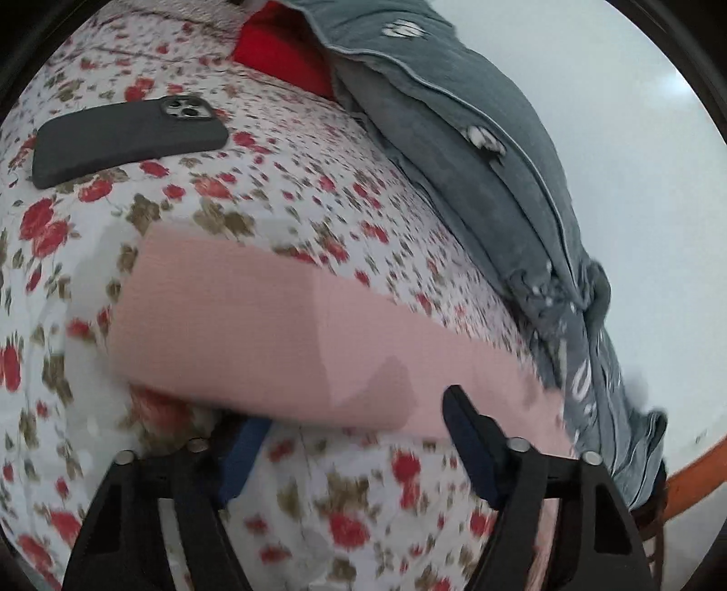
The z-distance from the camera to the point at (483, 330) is 34 cm.
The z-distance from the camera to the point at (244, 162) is 17 cm.
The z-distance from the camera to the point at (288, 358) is 11 cm.
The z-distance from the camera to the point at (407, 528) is 11 cm.
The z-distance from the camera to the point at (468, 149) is 34 cm.
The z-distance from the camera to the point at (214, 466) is 6 cm.
